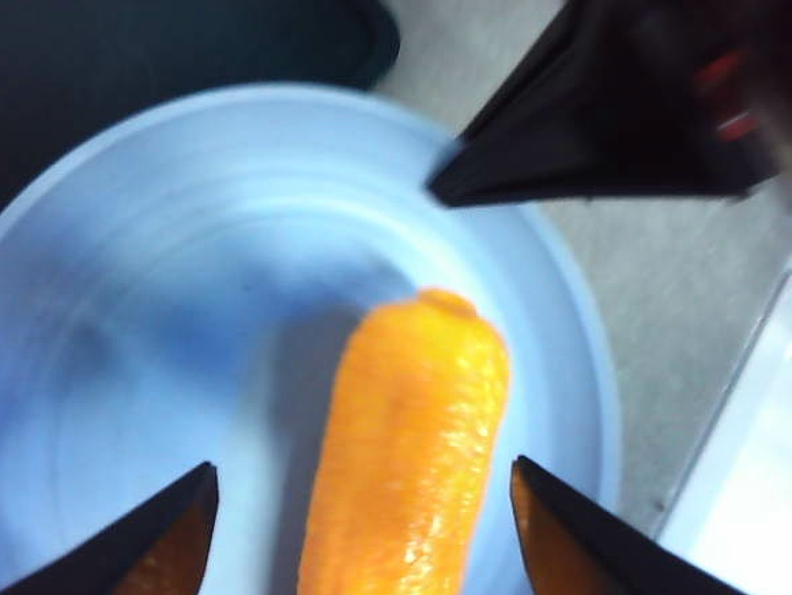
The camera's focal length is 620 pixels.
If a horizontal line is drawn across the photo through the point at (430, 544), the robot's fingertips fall above it.
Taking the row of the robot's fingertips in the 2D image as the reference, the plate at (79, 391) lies above it.
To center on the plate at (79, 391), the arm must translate left.
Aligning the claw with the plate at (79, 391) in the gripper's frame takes 0.095 m to the left and 0.020 m down.
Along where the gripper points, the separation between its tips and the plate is 0.079 m.
